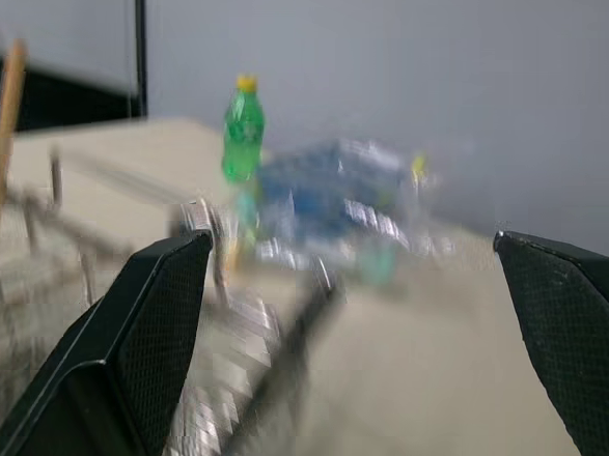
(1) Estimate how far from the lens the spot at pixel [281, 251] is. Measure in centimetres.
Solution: Around 43.5 centimetres.
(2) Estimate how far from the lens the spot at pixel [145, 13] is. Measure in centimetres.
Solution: Around 100.8 centimetres.
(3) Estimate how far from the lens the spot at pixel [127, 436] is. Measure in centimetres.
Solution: Around 6.2 centimetres.
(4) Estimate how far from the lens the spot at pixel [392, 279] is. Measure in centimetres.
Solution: Around 47.1 centimetres.
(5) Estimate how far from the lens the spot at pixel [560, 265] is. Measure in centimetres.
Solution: Around 7.8 centimetres.
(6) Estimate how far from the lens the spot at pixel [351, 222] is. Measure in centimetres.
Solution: Around 47.8 centimetres.
